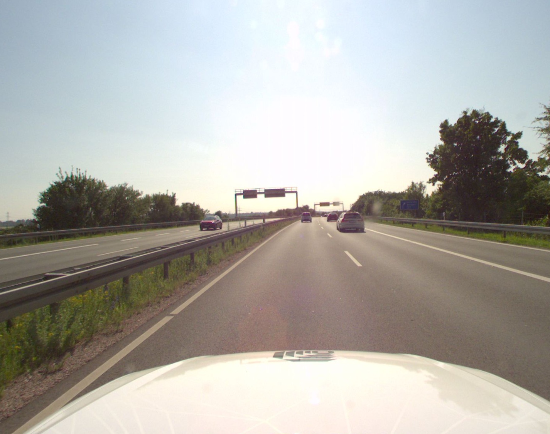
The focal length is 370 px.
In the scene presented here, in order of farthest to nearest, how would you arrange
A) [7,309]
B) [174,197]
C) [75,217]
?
[174,197], [75,217], [7,309]

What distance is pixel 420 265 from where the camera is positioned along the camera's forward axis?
10.0 metres

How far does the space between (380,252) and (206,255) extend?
6.20 m

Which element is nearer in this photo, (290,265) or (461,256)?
(290,265)

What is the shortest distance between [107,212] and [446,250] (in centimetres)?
3532

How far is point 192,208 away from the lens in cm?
7075

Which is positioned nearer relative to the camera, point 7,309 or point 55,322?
point 7,309

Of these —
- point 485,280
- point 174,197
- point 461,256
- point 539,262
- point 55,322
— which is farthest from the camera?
point 174,197

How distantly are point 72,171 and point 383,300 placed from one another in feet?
126

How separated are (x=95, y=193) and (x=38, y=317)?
38.6 metres

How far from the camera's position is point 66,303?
5275mm

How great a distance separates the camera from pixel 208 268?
10.5 metres

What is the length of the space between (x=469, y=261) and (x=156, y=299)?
8451mm

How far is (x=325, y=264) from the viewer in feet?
34.9

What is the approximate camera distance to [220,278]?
8.73 meters

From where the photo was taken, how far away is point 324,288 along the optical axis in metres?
7.29

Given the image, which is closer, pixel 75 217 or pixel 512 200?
pixel 512 200

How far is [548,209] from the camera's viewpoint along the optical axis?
19614 mm

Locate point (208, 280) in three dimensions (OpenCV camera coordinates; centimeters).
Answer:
(-147, 141, 861)

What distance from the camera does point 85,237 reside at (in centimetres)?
3098

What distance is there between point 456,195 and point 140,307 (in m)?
26.5

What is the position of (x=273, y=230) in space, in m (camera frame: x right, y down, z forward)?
(-0.01, 1.07, 30.55)

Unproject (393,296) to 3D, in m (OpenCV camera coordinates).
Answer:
(2.10, 1.38, 6.51)
